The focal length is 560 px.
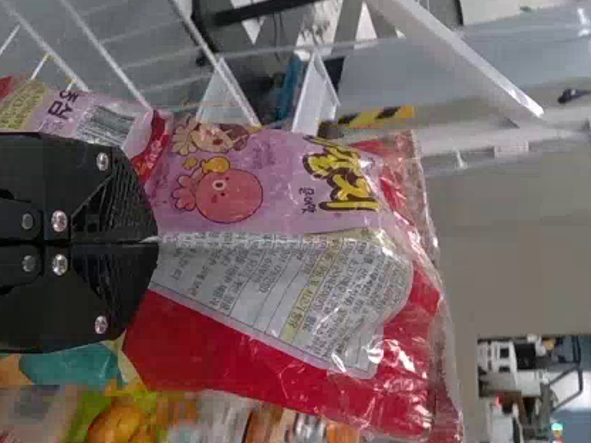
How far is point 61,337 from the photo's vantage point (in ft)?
0.467

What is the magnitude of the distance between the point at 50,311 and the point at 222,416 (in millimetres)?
163

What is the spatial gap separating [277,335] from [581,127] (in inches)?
11.49

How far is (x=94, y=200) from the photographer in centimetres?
15.2

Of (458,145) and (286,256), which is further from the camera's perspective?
(458,145)

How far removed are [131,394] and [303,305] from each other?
13.2 centimetres

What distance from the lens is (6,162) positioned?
0.123 m

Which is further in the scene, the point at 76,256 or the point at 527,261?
the point at 527,261

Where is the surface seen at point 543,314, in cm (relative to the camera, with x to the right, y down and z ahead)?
(97.0, 36.5, 210.6)

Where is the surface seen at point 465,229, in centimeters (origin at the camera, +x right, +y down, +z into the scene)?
(57.7, 2.7, 186.6)

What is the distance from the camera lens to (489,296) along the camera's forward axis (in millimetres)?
2108

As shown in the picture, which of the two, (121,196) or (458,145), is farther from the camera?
(458,145)

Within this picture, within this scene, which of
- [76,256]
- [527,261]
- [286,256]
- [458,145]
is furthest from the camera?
[527,261]

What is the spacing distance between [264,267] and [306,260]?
14 millimetres

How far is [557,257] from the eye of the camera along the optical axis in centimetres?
185.7

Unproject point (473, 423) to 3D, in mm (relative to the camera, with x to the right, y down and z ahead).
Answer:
(2043, 2333, 6198)

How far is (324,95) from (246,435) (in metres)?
2.054

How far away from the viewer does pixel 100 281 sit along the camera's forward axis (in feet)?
0.510

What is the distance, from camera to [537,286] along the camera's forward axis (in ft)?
6.532

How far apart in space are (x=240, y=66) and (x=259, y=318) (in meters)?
2.610

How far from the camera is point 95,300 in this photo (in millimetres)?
153

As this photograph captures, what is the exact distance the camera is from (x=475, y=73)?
35.8 centimetres

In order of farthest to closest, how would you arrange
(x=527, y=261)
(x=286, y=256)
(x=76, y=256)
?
(x=527, y=261) → (x=286, y=256) → (x=76, y=256)
